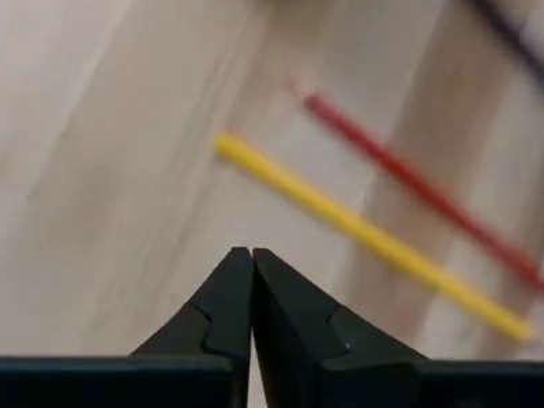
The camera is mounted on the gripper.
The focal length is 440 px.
For this image, is the camera closer to pixel [122, 288] or not, when compared with pixel [487, 314]?
yes
For this image, is the camera closer to pixel [109, 270] or not, when compared with pixel [502, 85]?
yes
Range to the yellow pencil seen at [370, 239]? (Unit: millimeters) Just the number.
203
Based on this photo, what's the distance between the yellow pencil seen at [370, 239] and pixel [109, 270]? (Unit: millimeters) Just the number.
114
What depth does the camera see pixel [107, 122] at? (Unit: millimeters) Just the number.
186
Measure the straight-line distance from pixel [262, 53] to pixel [122, 288]. (Unit: millimeters) Just the number.
122
Estimate how far from the lens pixel [86, 44] is. (Unit: millimeters) Just the number.
187
